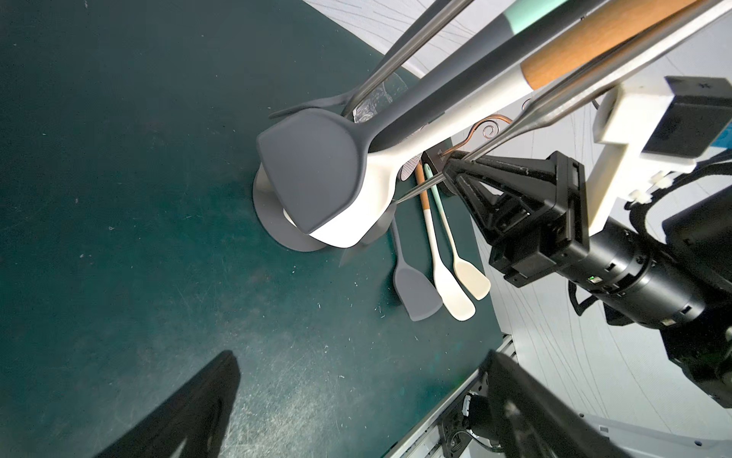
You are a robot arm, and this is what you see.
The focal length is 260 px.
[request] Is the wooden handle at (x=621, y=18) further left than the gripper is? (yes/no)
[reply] No
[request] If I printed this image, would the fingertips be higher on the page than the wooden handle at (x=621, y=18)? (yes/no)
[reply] No.
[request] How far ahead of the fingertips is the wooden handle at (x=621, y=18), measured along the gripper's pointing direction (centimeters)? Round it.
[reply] 6 centimeters along the approach axis.
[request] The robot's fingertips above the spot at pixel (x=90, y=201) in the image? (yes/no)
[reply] No.
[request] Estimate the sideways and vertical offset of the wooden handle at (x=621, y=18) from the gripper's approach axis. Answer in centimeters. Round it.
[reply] Move 10 centimeters right and 11 centimeters up.
